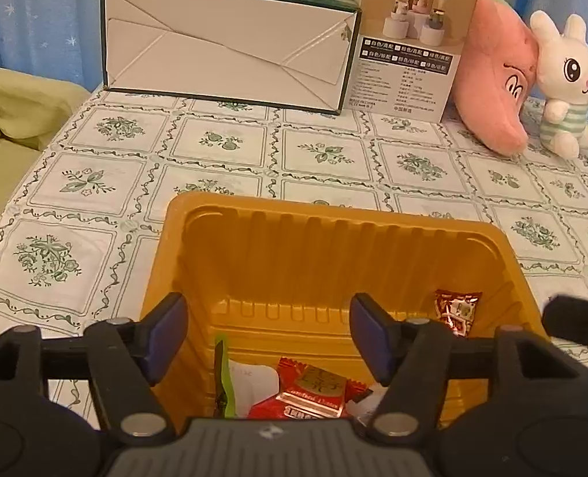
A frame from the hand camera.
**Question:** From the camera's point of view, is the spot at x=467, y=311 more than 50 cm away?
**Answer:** No

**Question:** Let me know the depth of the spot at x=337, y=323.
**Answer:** 27.4 cm

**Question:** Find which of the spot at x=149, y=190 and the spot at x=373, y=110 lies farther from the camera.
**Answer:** The spot at x=373, y=110

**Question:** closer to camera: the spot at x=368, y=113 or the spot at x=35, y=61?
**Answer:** The spot at x=368, y=113

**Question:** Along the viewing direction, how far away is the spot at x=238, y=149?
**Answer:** 39.2 cm

